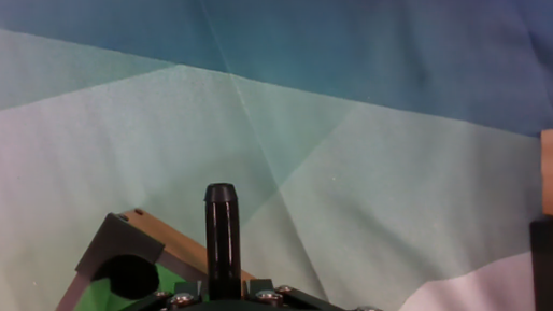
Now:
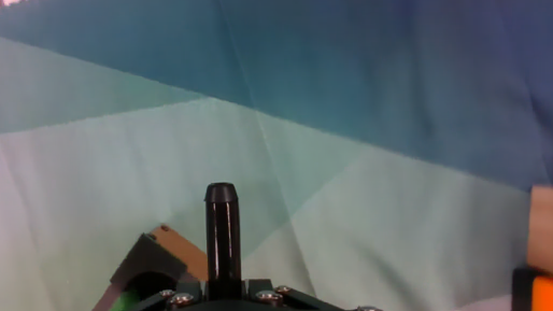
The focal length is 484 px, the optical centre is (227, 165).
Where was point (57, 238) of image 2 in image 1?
[20, 236]
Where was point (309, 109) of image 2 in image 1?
[289, 67]
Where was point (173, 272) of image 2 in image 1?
[148, 254]
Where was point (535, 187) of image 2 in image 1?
[544, 132]
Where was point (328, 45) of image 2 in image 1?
out of view
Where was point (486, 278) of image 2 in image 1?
[501, 235]
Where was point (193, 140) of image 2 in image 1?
[163, 112]
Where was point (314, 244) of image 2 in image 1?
[308, 216]
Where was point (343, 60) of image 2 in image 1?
[321, 10]
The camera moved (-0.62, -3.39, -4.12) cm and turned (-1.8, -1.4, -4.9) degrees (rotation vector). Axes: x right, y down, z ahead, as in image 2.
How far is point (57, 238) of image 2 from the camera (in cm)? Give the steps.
Same point in image 1: (20, 236)
Lens distortion: small
With the camera's turn undone = (20, 236) rotated by (1.8, 1.4, 4.9) degrees = (30, 203)
Disparity in y = 203 - 238 = -35 px
Pixels from centre = 203 - 165 = 38 px
Depth = (focal length * move down - pixels from centre * move ahead) / disparity = (484 * (-3.39) - 38 * (-4.12)) / (-35) = (-1640.76 - (-156.56)) / (-35) = -1484.2 / (-35) = 42.4 cm
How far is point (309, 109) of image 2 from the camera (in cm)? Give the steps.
Same point in image 1: (289, 67)
Lens distortion: small
With the camera's turn undone = (289, 67) rotated by (1.8, 1.4, 4.9) degrees = (310, 57)
Disparity in y = 57 - 109 = -52 px
Pixels from centre = 57 - 165 = -108 px
Depth = (focal length * move down - pixels from centre * move ahead) / disparity = (484 * (-3.39) - (-108) * (-4.12)) / (-52) = (-1640.76 - 444.96) / (-52) = -2085.72 / (-52) = 40.1 cm
